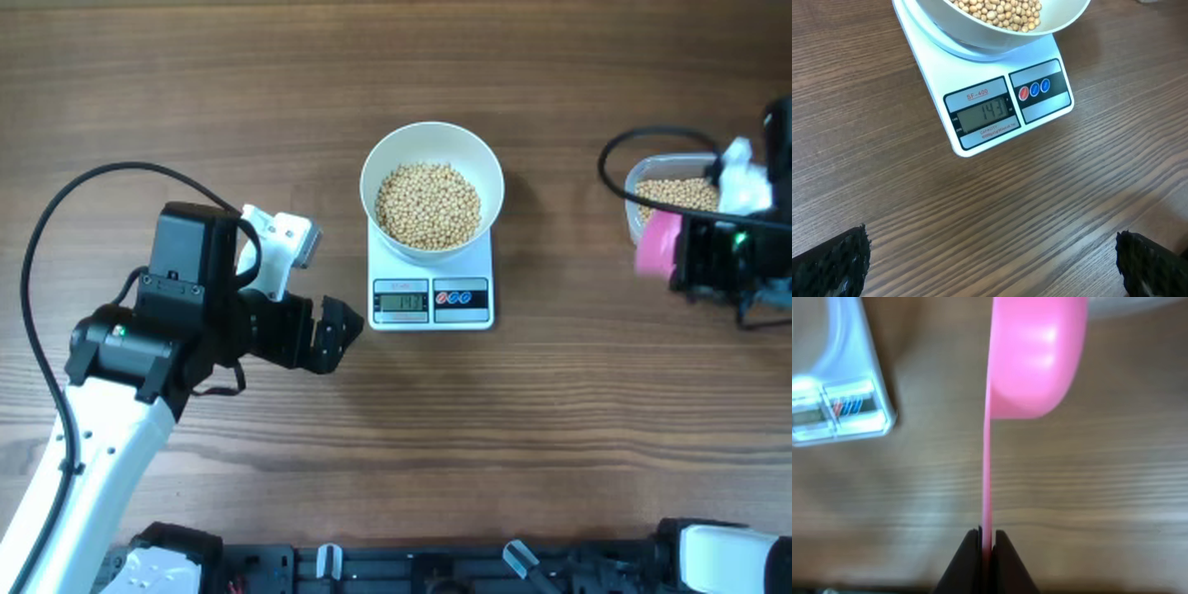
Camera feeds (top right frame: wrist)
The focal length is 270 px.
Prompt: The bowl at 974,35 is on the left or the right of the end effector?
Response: left

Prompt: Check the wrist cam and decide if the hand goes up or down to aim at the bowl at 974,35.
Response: up

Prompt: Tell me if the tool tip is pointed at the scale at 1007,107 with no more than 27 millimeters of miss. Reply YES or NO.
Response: YES

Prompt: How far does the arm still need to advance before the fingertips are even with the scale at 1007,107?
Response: approximately 191 millimeters

